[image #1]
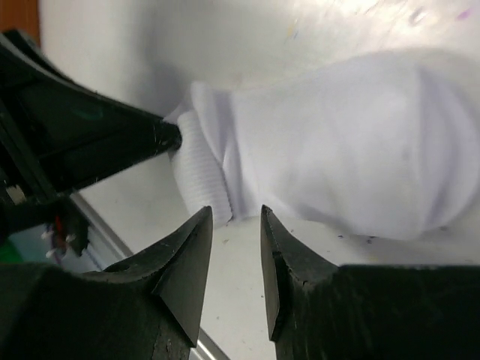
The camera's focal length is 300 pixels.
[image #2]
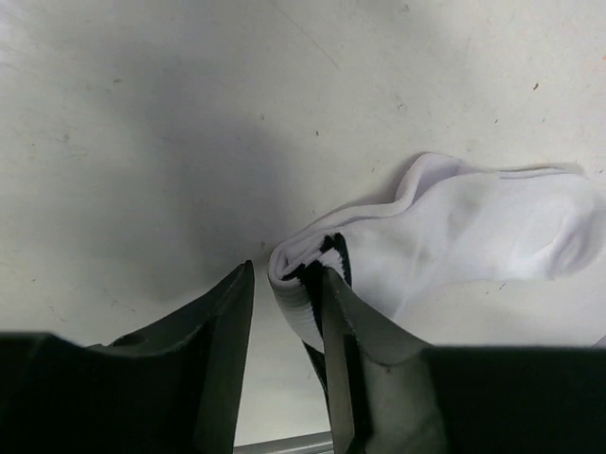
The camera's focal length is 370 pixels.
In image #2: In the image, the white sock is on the right.
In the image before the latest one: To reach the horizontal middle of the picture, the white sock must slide left.
